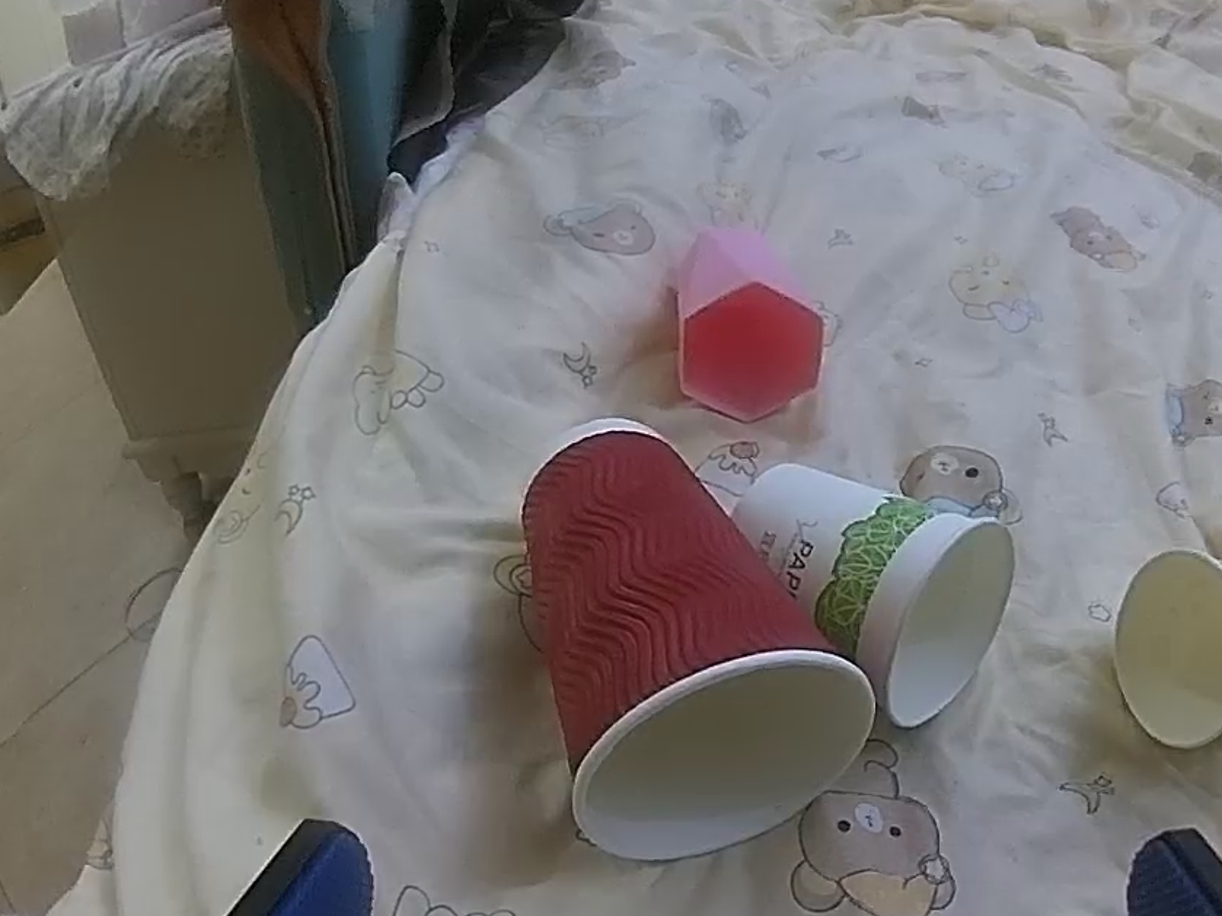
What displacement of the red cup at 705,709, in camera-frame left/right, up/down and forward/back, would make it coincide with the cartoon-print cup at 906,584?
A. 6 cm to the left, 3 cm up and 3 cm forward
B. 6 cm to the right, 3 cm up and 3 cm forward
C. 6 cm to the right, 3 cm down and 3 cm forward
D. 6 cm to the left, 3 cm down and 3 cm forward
B.
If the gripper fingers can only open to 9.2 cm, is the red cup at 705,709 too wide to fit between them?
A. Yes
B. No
B.
